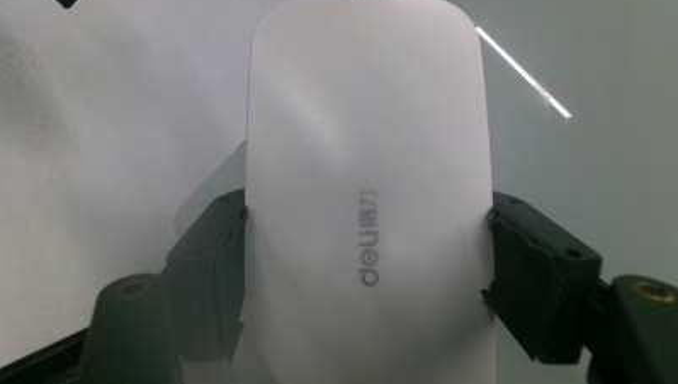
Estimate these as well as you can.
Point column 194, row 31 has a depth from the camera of 0.283 m.
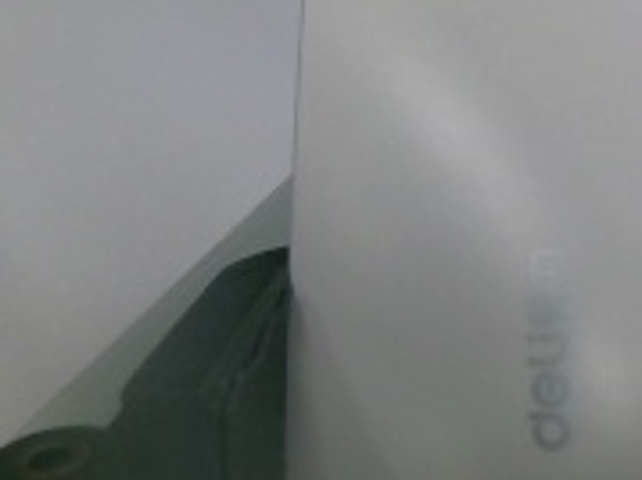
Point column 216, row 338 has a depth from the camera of 0.080 m.
